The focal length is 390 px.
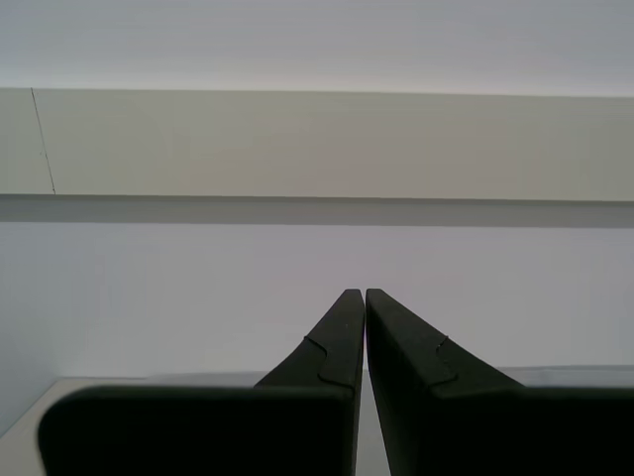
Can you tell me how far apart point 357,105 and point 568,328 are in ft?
1.60

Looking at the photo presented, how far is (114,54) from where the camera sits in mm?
439

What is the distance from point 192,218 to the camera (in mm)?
525

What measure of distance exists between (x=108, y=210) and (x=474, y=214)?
0.50 m

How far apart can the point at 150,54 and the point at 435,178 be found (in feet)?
1.19

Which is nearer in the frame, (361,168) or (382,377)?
(382,377)

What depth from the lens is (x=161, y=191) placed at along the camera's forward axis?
0.46 metres

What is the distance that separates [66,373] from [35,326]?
0.290 ft

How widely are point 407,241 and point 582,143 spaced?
243 mm

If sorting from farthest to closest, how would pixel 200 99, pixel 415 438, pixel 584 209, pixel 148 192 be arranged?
pixel 584 209 → pixel 148 192 → pixel 200 99 → pixel 415 438

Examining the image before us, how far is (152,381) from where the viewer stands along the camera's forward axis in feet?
1.95

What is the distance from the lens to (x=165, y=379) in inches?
23.54

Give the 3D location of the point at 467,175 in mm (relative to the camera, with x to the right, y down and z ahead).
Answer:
(173, -81, 472)

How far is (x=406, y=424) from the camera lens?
6.7 cm

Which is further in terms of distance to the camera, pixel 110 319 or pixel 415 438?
pixel 110 319

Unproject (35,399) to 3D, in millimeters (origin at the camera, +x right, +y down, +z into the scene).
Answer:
(-460, 250, 611)

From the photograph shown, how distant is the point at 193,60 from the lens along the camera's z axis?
44.5 cm

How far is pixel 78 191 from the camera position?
0.46 m

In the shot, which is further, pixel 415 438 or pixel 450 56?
pixel 450 56

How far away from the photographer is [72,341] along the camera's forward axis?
581 millimetres

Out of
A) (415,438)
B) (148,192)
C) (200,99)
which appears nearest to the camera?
(415,438)

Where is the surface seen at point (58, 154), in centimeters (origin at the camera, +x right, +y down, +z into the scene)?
(-30.5, -10.0, 44.1)

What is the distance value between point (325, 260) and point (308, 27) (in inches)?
11.59
